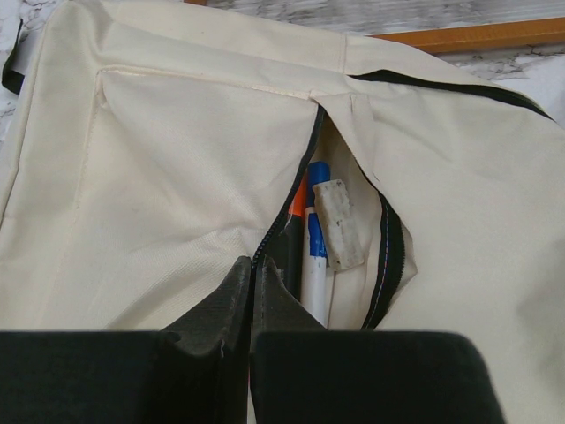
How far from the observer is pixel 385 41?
0.970ft

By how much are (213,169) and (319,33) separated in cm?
15.1

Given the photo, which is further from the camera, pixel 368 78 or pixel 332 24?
pixel 332 24

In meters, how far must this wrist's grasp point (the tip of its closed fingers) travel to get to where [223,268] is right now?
0.05

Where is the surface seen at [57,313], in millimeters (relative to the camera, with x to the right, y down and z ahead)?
(-132, 59, 219)

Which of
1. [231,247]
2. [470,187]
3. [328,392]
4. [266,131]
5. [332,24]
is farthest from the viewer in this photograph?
[332,24]

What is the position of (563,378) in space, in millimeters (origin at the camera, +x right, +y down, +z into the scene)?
(160, 95, 217)

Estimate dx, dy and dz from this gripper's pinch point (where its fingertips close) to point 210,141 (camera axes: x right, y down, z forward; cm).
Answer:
(-3.1, -6.1, 7.0)

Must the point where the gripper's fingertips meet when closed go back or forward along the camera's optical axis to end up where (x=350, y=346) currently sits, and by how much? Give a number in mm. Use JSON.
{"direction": "back", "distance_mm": 115}

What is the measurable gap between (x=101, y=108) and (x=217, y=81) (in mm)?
79

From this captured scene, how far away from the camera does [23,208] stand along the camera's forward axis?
0.761 feet

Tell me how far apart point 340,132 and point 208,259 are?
0.338ft

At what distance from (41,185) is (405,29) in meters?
0.33

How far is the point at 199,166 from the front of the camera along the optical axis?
21.3 centimetres

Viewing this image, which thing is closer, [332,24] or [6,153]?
[6,153]

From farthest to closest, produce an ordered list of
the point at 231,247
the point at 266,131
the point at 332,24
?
the point at 332,24 > the point at 266,131 > the point at 231,247

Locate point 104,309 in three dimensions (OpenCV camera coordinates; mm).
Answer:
(-100, 55, 211)

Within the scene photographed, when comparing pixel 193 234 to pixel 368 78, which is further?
pixel 368 78

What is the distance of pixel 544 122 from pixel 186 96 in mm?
233

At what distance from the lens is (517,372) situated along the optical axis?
0.23m

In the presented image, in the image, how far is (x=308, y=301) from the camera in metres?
0.22

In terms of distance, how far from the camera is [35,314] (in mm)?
222

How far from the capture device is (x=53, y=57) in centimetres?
24.2

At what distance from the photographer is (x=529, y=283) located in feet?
0.80

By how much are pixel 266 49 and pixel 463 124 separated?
0.495 feet

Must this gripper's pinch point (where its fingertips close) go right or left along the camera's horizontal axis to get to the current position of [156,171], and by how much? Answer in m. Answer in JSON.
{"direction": "left", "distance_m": 0.065}

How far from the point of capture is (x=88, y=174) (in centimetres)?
24.2
